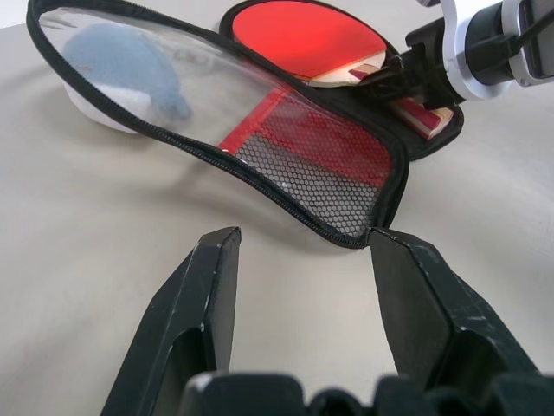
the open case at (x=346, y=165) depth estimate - 264 mm
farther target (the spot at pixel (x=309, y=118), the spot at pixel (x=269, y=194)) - the spot at pixel (x=309, y=118)
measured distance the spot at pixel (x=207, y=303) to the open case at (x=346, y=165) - 218 mm
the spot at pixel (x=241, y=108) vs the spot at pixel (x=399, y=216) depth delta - 42 mm
